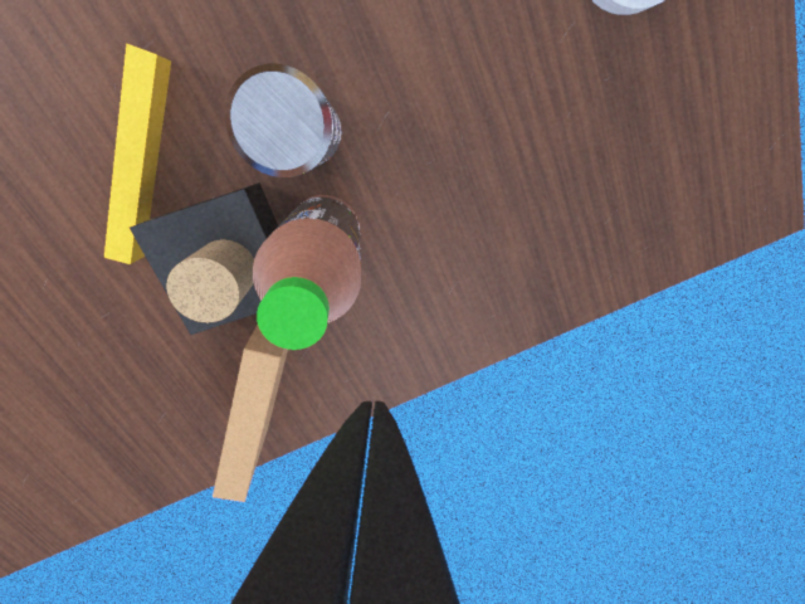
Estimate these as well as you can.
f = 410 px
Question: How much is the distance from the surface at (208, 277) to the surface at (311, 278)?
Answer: About 10.5 cm

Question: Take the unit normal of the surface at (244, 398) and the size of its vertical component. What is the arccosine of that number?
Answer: About 0 degrees

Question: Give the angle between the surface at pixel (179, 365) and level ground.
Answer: About 0 degrees

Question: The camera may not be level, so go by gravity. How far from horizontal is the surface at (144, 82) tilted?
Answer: About 0 degrees

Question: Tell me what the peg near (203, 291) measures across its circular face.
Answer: About 4.4 cm

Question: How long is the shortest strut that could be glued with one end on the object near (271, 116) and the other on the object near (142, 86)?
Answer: About 7.9 cm

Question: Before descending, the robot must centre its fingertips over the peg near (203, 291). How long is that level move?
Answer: About 10.5 cm

